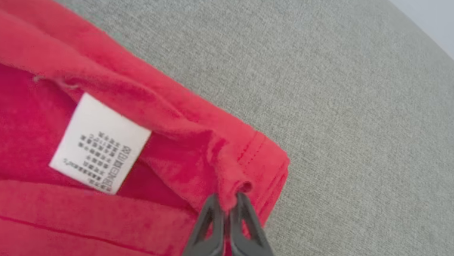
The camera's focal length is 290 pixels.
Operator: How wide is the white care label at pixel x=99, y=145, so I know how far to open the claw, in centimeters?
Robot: 2.8 centimeters
